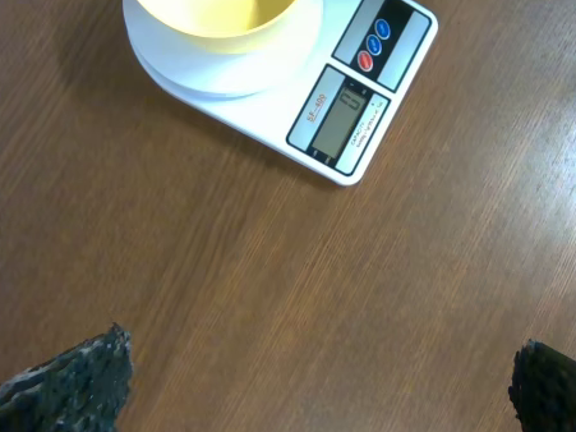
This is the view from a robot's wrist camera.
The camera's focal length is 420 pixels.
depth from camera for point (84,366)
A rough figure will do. Around 82 mm
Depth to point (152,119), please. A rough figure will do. Around 335 mm
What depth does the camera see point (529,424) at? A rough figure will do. Around 89 mm
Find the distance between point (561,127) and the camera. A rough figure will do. Around 309 mm
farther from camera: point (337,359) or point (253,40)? Point (337,359)
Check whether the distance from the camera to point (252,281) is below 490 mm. Yes
